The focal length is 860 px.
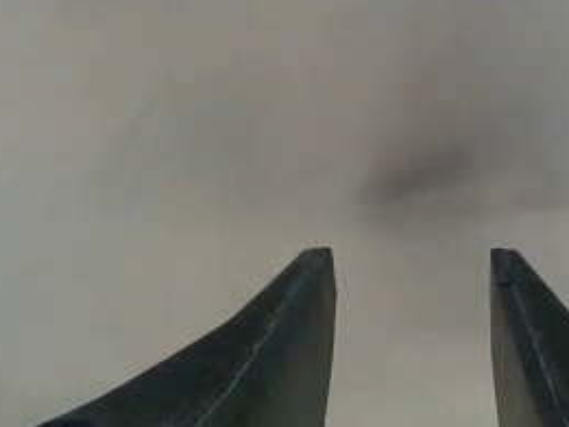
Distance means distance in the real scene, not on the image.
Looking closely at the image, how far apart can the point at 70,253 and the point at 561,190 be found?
10.3 cm

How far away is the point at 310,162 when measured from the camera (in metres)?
0.165

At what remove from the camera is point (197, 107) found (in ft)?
0.539

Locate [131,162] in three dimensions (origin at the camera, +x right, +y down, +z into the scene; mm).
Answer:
(-29, -10, 175)

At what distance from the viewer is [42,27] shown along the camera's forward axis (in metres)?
0.162

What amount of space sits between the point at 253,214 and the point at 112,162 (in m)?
0.029

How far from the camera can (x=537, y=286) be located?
0.120 m

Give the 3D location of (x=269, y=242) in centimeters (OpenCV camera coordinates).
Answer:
(-0.3, 0.6, 17.8)

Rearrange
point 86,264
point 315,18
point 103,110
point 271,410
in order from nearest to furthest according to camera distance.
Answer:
1. point 271,410
2. point 315,18
3. point 103,110
4. point 86,264

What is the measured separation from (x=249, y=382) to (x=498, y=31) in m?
0.080

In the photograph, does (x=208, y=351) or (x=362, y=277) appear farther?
(x=362, y=277)

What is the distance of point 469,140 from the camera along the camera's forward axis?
15.5 cm

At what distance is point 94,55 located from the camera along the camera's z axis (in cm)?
16.3

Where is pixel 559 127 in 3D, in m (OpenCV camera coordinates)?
(0.049, -0.015, 0.149)

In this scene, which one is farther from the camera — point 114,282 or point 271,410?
point 114,282

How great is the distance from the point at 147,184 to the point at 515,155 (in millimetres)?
73

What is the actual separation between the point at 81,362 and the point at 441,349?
83mm

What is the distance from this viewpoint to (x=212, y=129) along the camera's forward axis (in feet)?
0.545

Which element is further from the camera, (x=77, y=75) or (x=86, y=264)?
(x=86, y=264)

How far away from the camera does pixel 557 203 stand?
158 mm

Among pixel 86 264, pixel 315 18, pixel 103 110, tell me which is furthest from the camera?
pixel 86 264

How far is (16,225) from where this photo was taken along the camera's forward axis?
0.190 metres
